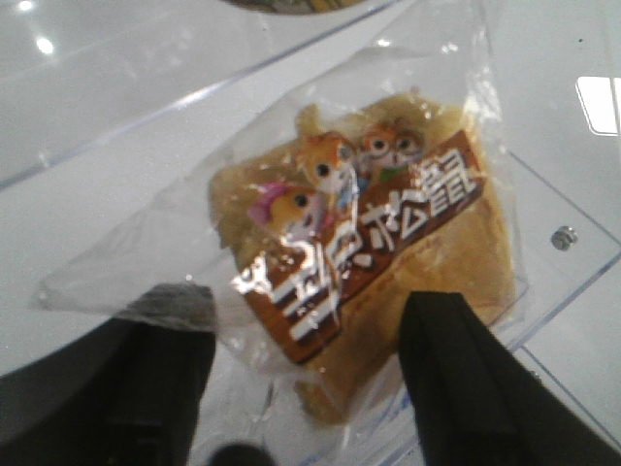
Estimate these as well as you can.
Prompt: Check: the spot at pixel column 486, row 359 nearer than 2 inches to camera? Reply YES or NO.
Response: NO

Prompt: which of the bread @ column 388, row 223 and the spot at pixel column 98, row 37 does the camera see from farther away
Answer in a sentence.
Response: Seen from the camera, of the bread @ column 388, row 223 and the spot at pixel column 98, row 37 the further one is the spot at pixel column 98, row 37.

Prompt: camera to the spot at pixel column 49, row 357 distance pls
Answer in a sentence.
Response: The camera sees the spot at pixel column 49, row 357 at a depth of 3.1 inches.

